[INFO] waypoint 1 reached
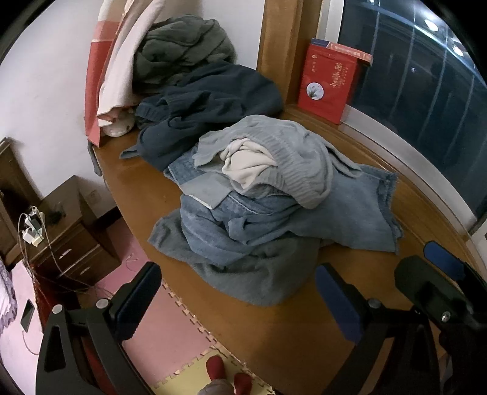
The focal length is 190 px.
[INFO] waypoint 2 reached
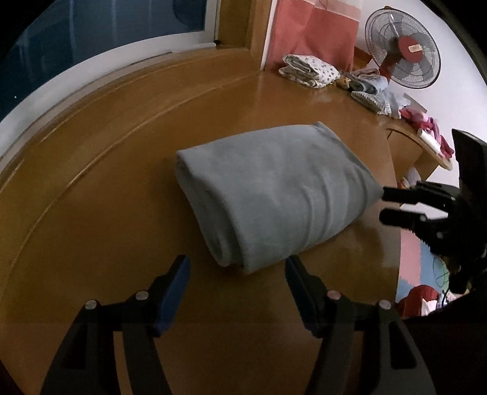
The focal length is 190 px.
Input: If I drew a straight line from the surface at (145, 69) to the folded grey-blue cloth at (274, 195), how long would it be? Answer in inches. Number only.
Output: 10
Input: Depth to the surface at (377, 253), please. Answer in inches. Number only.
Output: 7
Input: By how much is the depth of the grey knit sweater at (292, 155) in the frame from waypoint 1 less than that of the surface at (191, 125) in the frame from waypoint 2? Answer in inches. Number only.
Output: 3
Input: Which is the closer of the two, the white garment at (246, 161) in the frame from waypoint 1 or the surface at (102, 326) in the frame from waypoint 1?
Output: surface at (102, 326) in the frame from waypoint 1
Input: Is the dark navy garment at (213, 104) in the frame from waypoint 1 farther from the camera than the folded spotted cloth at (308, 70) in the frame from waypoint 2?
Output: no
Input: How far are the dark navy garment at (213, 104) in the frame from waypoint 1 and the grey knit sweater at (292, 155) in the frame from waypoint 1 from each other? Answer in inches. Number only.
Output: 7
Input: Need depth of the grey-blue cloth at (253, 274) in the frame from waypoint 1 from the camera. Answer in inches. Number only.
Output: 8
